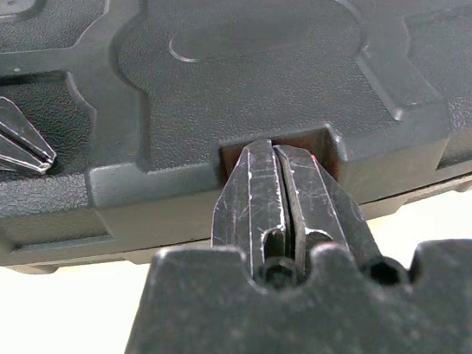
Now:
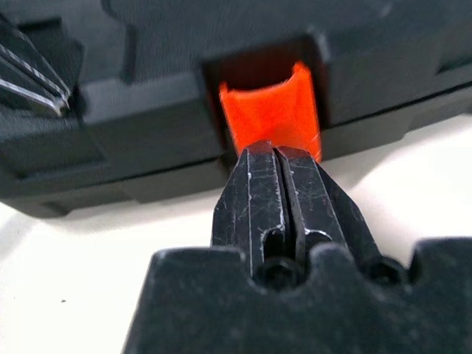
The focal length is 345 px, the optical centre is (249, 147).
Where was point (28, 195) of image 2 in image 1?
[21, 260]
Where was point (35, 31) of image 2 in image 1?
[36, 83]
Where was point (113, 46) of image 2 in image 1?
[125, 118]
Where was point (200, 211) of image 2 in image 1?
hidden
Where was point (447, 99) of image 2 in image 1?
[441, 186]
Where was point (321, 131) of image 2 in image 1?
hidden
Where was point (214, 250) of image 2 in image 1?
on the gripper
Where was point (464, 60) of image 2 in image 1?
[462, 156]
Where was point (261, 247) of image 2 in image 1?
on the gripper
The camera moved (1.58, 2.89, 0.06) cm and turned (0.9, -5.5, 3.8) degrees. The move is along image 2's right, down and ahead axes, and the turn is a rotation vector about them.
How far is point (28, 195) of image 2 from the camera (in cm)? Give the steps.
Same point in image 1: (21, 260)
Lens distortion: small
Corrected for the turn = (21, 260) rotated by (-0.9, 5.5, -3.8) degrees = (72, 273)
Shift in y = 273 - 195 = 78 px
Pixels from centre = 273 - 147 = 126 px
Depth = (focal length * move down - pixels from centre * move ahead) / shift = (345 * 2.89 - 126 * 0.06) / 78 = (997.05 - 7.56) / 78 = 989.49 / 78 = 12.7 cm
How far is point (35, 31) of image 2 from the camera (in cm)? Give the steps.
Same point in image 1: (36, 83)
Lens distortion: small
Corrected for the turn = (36, 83) rotated by (-0.9, 5.5, -3.8) degrees = (76, 104)
Shift in y = 104 - 31 = 73 px
Pixels from centre = 104 - 147 = -43 px
Depth = (focal length * move down - pixels from centre * move ahead) / shift = (345 * 2.89 - (-43) * 0.06) / 73 = (997.05 - (-2.58)) / 73 = 999.63 / 73 = 13.7 cm
